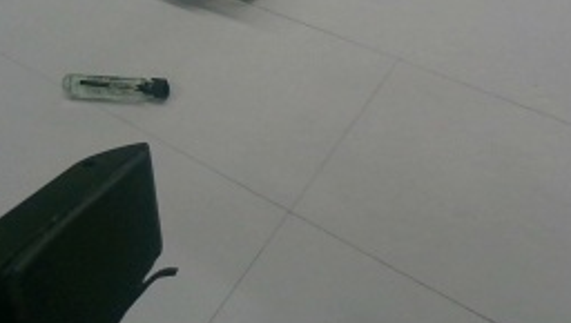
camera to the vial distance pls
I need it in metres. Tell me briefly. In camera coordinates, the vial has a depth of 0.24 metres.
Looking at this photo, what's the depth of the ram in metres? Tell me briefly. This photo doesn't show any ram.
